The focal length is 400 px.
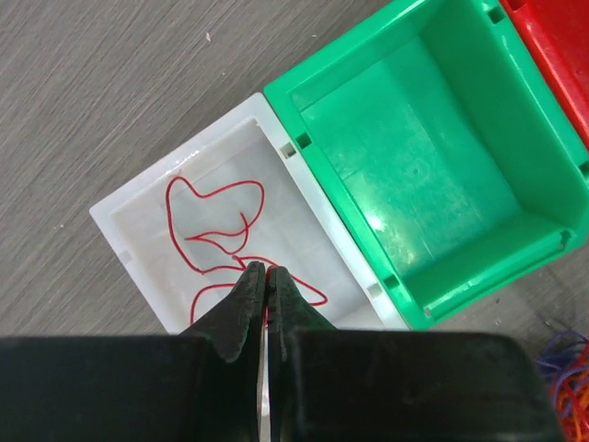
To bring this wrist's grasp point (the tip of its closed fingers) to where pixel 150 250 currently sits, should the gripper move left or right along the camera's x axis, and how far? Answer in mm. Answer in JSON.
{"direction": "left", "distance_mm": 79}

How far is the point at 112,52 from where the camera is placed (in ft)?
0.94

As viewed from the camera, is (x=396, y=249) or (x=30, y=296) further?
(x=30, y=296)

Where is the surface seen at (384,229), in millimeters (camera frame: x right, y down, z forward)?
(64, 6, 289)

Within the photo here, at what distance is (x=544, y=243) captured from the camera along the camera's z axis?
9.63 inches

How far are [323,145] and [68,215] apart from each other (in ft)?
0.68

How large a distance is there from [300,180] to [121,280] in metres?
0.18

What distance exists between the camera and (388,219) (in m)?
0.29

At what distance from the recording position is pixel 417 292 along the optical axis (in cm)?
27.3

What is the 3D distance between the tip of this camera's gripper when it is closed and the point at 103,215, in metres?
0.12

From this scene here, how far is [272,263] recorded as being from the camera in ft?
0.97

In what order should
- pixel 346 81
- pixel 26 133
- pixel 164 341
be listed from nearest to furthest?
1. pixel 164 341
2. pixel 346 81
3. pixel 26 133

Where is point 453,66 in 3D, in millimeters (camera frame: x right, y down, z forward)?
(98, -96, 253)

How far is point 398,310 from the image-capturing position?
0.722ft

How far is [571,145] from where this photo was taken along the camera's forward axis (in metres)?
0.20

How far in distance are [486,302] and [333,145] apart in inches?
6.26

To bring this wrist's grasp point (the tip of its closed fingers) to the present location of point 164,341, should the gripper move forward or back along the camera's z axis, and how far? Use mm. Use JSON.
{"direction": "back", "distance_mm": 115}

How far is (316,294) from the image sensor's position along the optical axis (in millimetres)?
299

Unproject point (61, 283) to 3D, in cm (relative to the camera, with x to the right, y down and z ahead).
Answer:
(-19.0, 5.1, 31.1)

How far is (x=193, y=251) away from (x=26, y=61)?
0.19 meters

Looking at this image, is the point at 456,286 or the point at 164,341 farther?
the point at 456,286

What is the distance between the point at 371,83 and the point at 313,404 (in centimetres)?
27.4

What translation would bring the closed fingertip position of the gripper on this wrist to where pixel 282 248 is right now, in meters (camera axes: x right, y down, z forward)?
(0.002, 0.001, 0.147)

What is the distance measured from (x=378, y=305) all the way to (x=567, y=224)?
124 millimetres

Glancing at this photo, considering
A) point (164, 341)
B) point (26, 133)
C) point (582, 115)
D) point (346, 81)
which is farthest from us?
point (26, 133)

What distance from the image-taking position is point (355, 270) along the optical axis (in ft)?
0.71
